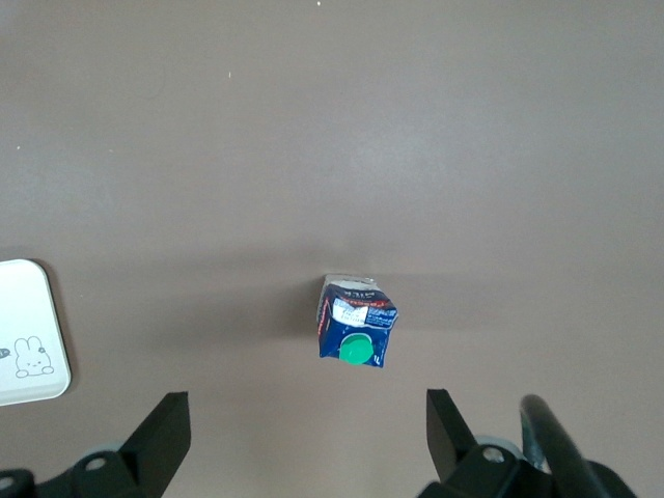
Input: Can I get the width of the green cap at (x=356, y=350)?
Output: About 0.032 m across.
